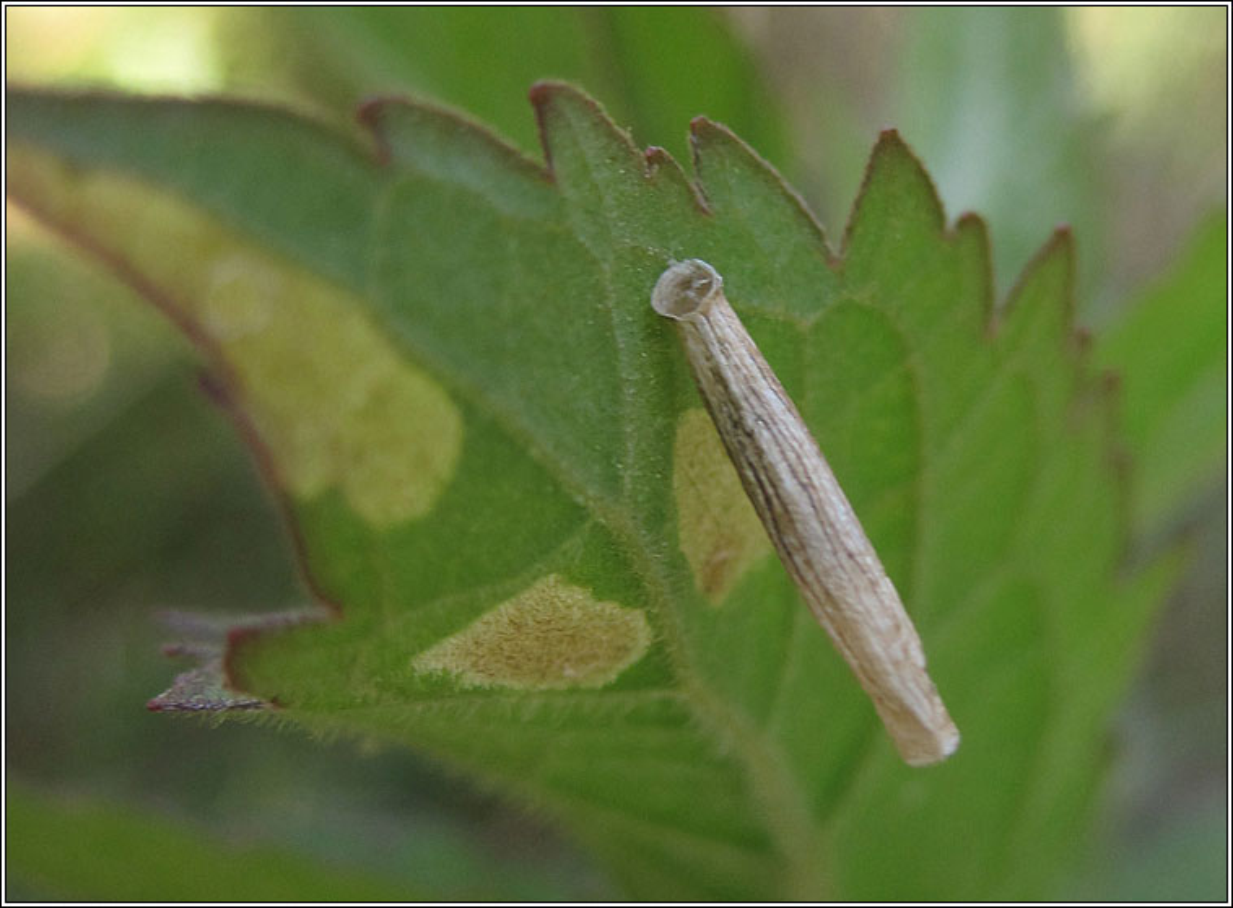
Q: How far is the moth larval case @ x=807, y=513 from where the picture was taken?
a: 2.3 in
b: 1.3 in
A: b: 1.3 in
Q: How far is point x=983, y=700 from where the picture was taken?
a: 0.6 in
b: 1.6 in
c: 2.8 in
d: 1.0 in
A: b: 1.6 in
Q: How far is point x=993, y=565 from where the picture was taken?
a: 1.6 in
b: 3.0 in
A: a: 1.6 in
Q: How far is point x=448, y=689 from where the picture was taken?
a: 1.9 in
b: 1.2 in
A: b: 1.2 in
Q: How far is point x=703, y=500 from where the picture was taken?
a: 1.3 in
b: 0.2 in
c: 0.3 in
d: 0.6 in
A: a: 1.3 in
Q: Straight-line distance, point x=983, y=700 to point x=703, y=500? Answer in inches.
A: 0.5 in
